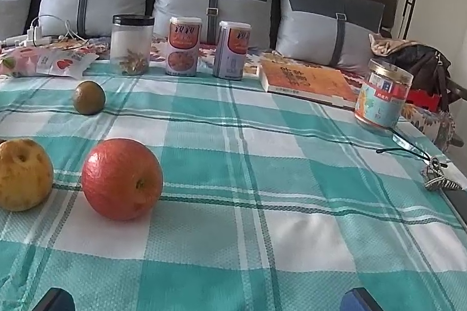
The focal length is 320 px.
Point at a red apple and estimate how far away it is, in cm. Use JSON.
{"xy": [122, 179], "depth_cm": 23.0}
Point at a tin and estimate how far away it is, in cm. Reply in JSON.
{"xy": [383, 94], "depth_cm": 47.5}
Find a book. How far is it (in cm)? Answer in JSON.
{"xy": [321, 84], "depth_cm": 61.1}
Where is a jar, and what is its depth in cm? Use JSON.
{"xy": [130, 39], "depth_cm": 54.9}
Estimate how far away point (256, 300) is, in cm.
21.6
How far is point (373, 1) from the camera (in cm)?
123.1
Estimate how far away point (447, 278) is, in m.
0.245
